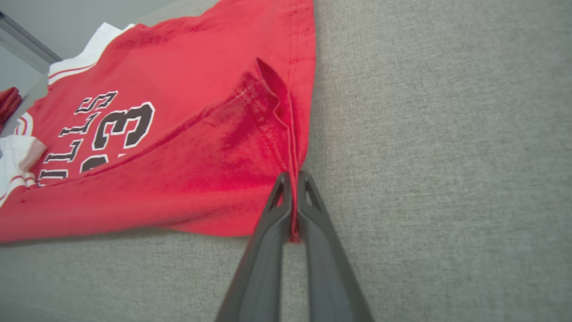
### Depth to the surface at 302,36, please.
6.4in

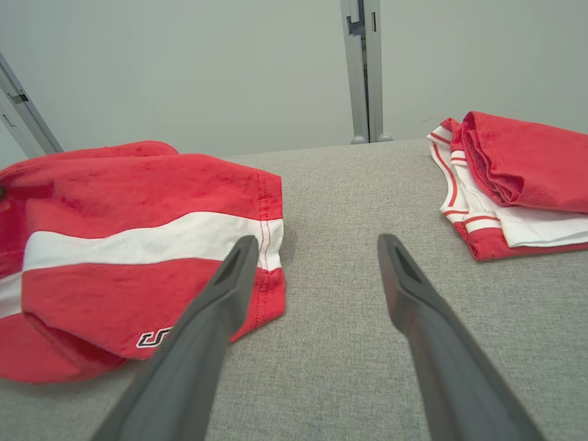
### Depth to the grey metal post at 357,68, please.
27.2in

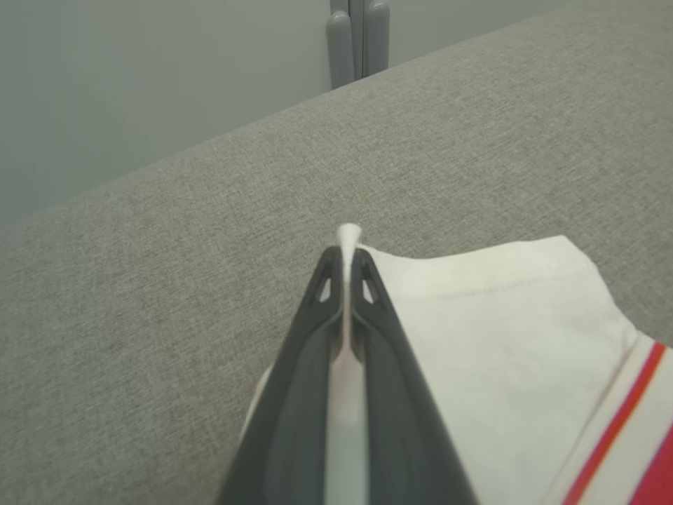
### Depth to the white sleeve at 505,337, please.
4.9in

